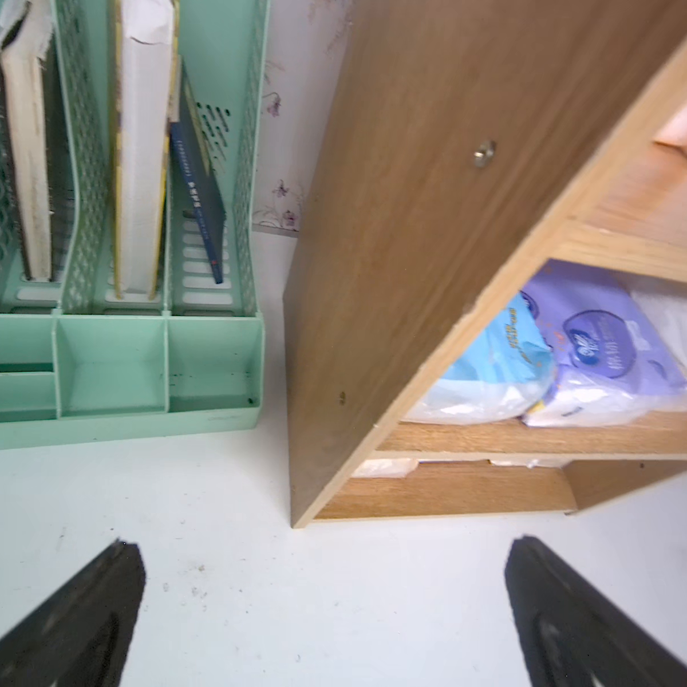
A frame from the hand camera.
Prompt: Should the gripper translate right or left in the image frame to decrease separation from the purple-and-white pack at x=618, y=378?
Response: right

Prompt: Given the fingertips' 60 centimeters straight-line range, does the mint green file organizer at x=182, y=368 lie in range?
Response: yes

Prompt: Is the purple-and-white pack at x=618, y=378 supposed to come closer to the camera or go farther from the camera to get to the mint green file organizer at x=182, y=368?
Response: farther

